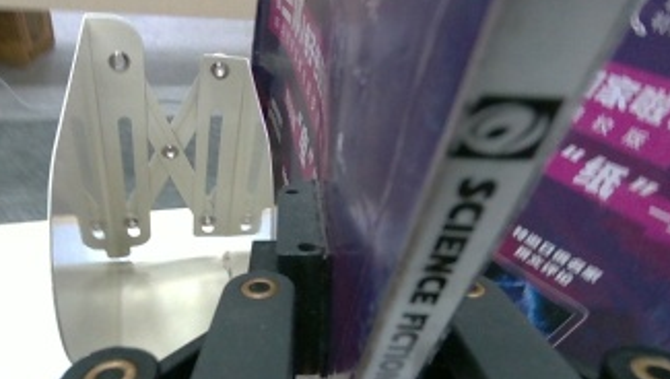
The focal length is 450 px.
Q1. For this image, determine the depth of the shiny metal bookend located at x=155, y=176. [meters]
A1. 0.257

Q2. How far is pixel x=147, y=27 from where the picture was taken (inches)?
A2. 76.6

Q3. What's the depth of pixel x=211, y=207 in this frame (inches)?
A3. 11.1

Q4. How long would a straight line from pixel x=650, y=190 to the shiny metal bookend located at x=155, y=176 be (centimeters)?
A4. 23.2

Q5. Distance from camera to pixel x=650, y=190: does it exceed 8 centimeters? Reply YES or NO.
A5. YES

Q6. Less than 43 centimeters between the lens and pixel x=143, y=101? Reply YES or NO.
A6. YES

